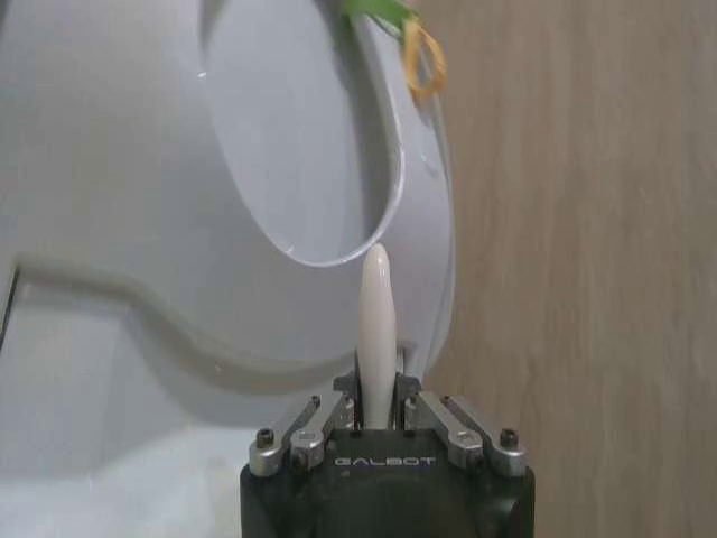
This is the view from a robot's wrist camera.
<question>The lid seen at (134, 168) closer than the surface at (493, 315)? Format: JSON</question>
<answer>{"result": true}</answer>
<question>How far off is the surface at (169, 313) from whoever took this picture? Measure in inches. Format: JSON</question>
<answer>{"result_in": 9.6}</answer>
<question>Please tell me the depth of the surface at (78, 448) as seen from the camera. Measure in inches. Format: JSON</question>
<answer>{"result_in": 8.3}</answer>
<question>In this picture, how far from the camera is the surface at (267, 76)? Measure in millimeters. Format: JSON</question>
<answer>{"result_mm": 362}</answer>
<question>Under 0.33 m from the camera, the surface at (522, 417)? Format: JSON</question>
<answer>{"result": false}</answer>
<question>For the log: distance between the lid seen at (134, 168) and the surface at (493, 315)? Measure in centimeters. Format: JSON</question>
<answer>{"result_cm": 59.2}</answer>
